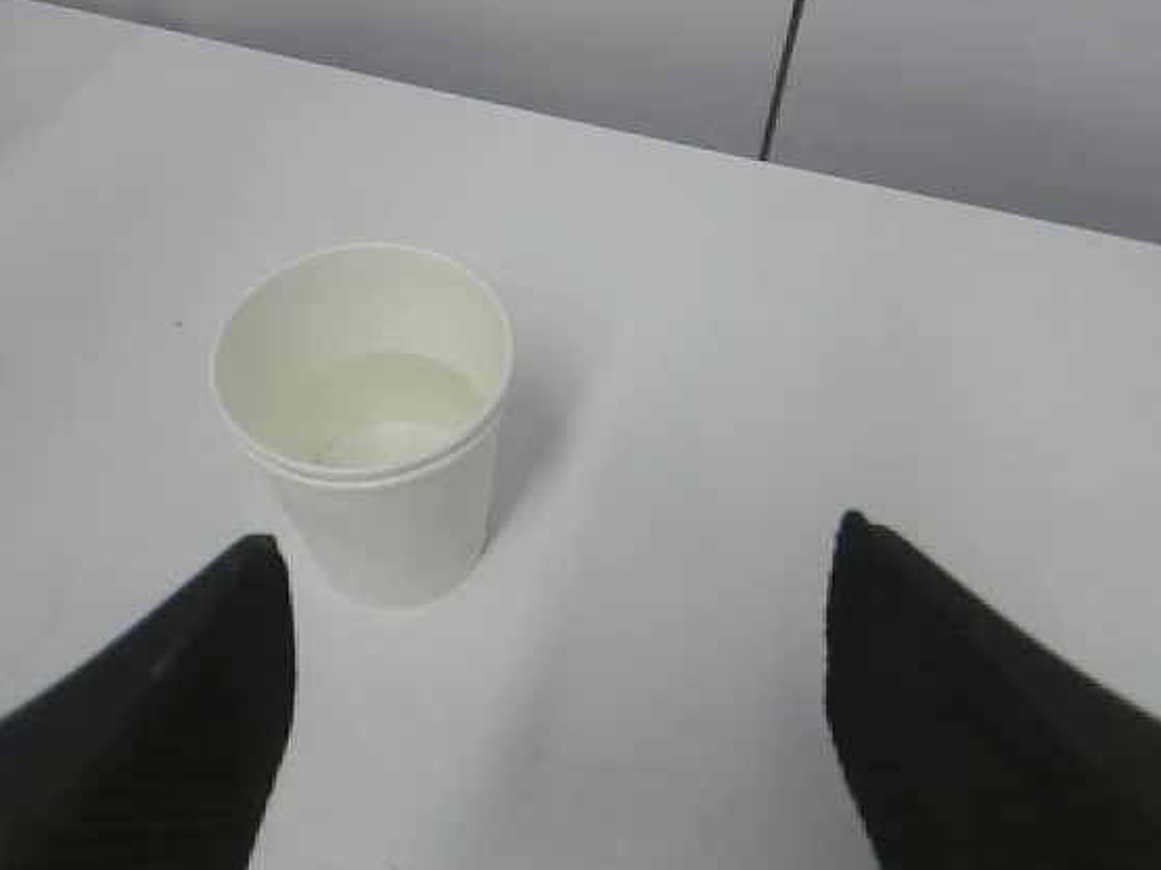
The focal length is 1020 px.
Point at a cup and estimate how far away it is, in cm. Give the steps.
Pixel: (365, 358)
Edge pixels: (295, 262), (482, 542)
Span in the image = sqrt((482 - 295)^2 + (542 - 262)^2) = 337 px
Physical span ≈ 9.7 cm
Distance = focal length * physical span / span in the image = 1020 * 9.7 / 337 = 29.4 cm
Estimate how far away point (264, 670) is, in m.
0.106
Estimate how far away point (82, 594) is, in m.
0.310
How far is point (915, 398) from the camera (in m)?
0.364
